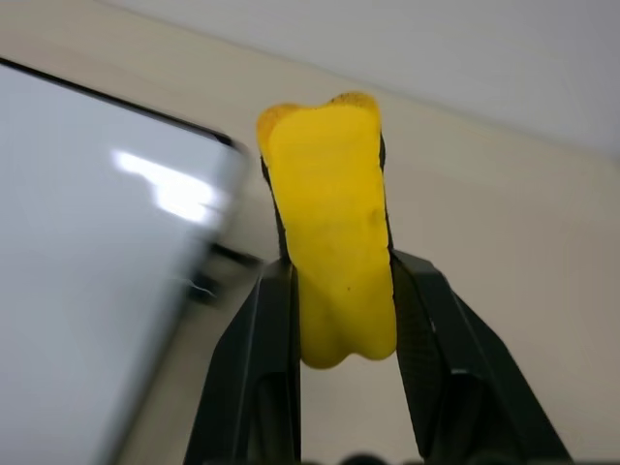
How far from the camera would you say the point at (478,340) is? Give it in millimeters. about 67 millimeters
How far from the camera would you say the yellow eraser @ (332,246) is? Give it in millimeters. about 90 millimeters
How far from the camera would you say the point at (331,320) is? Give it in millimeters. about 92 millimeters
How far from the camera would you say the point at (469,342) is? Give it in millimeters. about 66 millimeters
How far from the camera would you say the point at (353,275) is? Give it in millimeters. about 90 millimeters
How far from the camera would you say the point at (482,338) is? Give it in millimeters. about 67 millimeters
